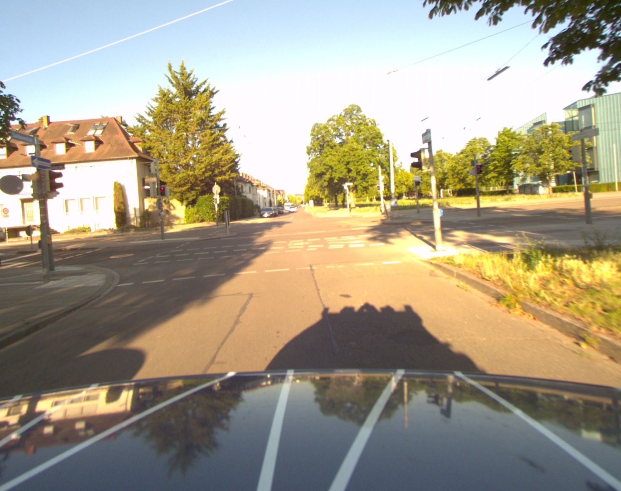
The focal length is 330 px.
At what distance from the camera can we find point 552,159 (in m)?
39.6

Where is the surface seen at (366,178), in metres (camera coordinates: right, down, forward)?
(6.40, -7.94, 37.79)

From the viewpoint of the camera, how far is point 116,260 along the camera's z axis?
12343 millimetres

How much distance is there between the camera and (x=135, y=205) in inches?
1250

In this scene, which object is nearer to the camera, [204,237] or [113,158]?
[204,237]

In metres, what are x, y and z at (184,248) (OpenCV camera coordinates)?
(-5.76, 0.13, 14.47)

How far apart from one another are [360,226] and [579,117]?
5464cm

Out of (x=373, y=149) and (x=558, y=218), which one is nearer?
(x=558, y=218)

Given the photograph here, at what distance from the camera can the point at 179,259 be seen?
447 inches

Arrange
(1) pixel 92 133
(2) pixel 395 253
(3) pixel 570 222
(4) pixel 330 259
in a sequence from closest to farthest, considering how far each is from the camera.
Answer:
1. (4) pixel 330 259
2. (2) pixel 395 253
3. (3) pixel 570 222
4. (1) pixel 92 133

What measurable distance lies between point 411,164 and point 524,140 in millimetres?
43686

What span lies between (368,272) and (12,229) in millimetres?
38827

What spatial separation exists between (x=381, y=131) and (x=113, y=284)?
112ft

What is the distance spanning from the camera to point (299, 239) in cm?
1503

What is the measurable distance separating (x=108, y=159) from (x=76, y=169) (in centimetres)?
344

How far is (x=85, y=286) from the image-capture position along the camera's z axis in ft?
26.3

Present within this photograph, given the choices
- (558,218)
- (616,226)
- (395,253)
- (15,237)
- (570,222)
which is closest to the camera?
(395,253)

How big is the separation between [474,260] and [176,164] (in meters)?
28.4

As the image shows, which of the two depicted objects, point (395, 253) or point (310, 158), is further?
point (310, 158)

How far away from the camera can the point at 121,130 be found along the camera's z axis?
34.1 meters

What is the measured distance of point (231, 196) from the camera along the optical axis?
141ft

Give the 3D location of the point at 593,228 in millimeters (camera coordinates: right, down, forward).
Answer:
(10725, -733, 13170)

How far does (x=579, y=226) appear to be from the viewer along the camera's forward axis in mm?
14037
